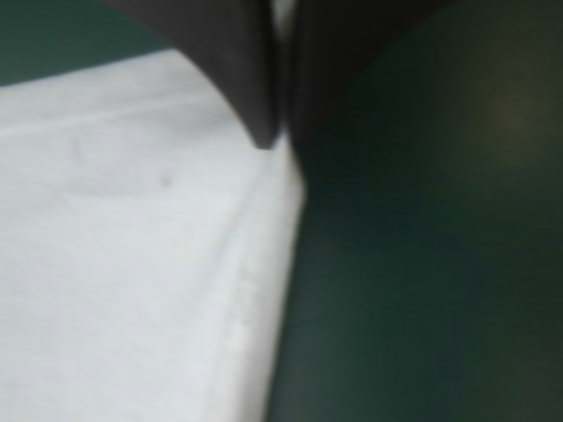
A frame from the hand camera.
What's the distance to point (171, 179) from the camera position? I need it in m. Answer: 0.179 m
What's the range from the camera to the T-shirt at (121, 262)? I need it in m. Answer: 0.189 m
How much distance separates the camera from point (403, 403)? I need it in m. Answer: 0.191 m
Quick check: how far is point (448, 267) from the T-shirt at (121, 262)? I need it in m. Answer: 0.140 m
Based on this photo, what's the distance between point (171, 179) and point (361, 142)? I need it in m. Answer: 0.081 m
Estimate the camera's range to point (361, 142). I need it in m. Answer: 0.183 m
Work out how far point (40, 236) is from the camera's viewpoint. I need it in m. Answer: 0.191 m
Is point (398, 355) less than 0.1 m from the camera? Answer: no
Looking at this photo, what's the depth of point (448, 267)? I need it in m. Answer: 0.186 m
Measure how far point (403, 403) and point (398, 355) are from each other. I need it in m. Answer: 0.021 m
